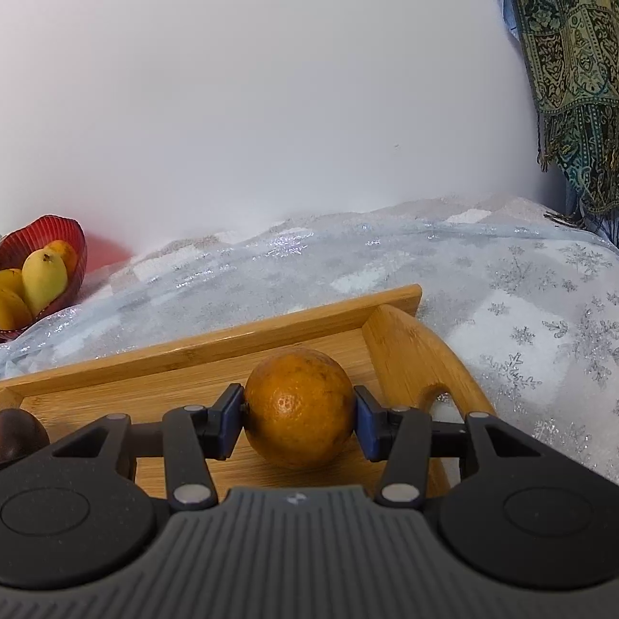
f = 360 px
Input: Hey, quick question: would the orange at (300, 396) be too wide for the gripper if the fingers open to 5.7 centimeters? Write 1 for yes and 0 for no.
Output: 0
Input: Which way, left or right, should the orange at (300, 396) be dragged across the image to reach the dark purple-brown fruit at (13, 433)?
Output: left
